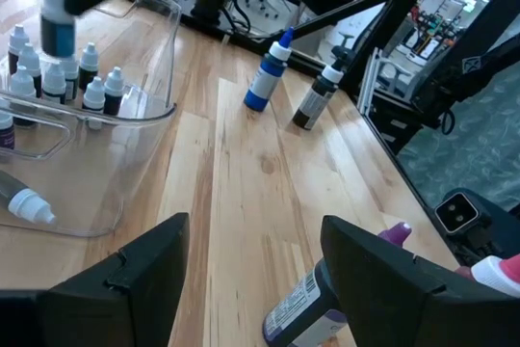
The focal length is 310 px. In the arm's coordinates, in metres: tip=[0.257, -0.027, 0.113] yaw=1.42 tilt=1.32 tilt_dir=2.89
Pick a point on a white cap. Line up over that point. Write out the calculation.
White cap: at (29, 206)
Going straight down, the gripper lands: below the image
Gap right in the image ≈ -0.111 m
Gap up in the image ≈ 0.066 m
Image right, in the arm's axes = (cos(yaw), sin(yaw)) = (cos(1.42), sin(1.42)) = (0.150, 0.989)
Image up, in the arm's axes = (-sin(yaw), cos(yaw)) = (-0.989, 0.150)
Move = gap right × image right + gap up × image up = -0.111 × (0.150, 0.989) + 0.066 × (-0.989, 0.150) = (-0.082, -0.100) m
New position = tip + move = (0.257, -0.027) + (-0.082, -0.100) = (0.175, -0.127) m
Distance to move = √((-0.082)² + (-0.100)²) = 0.129 m
Already lined up (within 0.02 m)? 0.129 ≥ 0.02, so no
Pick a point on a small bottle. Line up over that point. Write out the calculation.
Small bottle: at (1, 188)
Going straight down, the gripper lands: below the image
Gap right in the image ≈ -0.130 m
Gap up in the image ≈ 0.072 m
Image right, in the arm's axes = (cos(yaw), sin(yaw)) = (cos(1.42), sin(1.42)) = (0.150, 0.989)
Image up, in the arm's axes = (-sin(yaw), cos(yaw)) = (-0.989, 0.150)
Move = gap right × image right + gap up × image up = -0.130 × (0.150, 0.989) + 0.072 × (-0.989, 0.150) = (-0.091, -0.118) m
New position = tip + move = (0.257, -0.027) + (-0.091, -0.118) = (0.166, -0.145) m
Distance to move = √((-0.091)² + (-0.118)²) = 0.149 m
Already lined up (within 0.02 m)? 0.149 ≥ 0.02, so no
